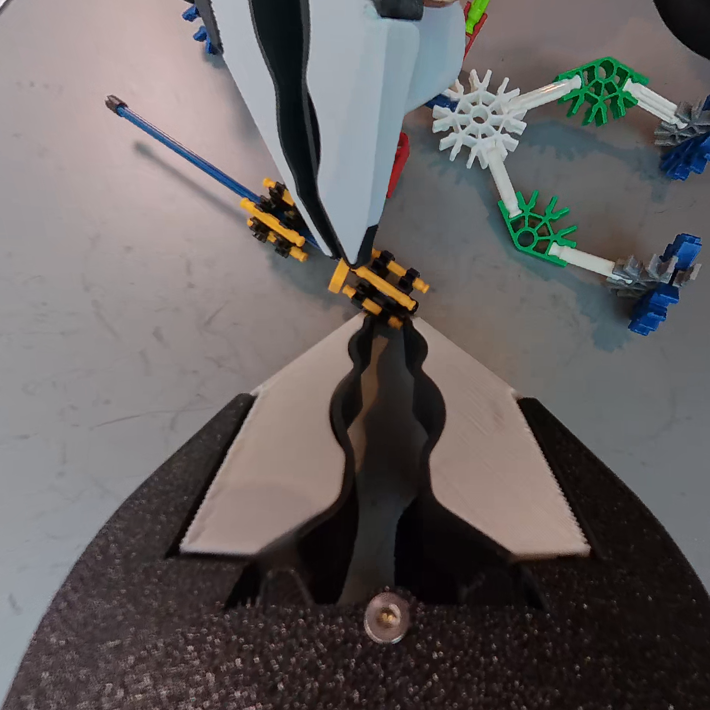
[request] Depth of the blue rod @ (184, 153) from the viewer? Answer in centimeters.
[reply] Close to 16.2 cm.
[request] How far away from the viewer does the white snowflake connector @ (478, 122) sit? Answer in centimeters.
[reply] I'd say 16.7 cm.
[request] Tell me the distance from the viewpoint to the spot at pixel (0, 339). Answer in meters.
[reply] It's roughly 0.151 m from the lens.
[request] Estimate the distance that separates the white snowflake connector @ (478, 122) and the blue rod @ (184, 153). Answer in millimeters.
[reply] It's about 118 mm.
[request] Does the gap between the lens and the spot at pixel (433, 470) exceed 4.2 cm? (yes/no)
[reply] Yes.
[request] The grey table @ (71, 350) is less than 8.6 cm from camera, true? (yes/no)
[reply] No.
